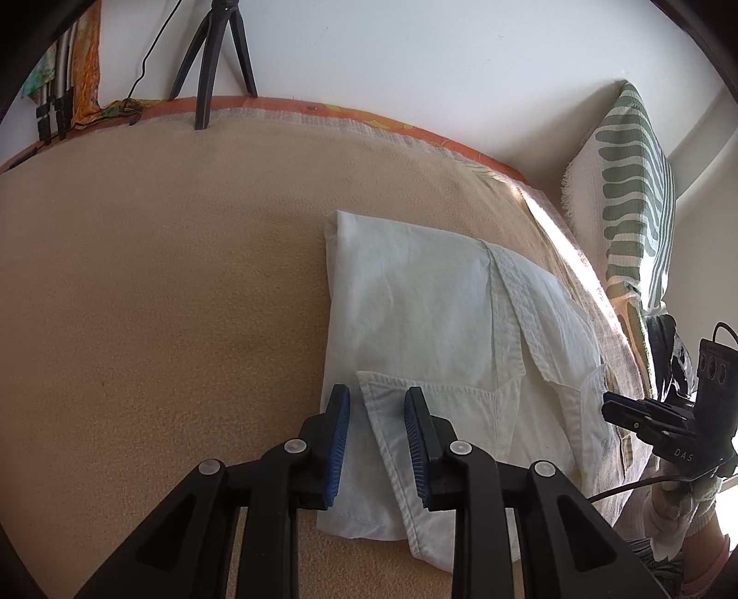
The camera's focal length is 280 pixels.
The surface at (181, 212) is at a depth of 15.7 cm.
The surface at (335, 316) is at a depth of 13.3 cm.
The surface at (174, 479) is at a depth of 9.1 cm.
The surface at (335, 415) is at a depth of 9.6 cm.
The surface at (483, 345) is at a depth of 15.6 cm.
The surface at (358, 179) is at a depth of 24.0 cm.
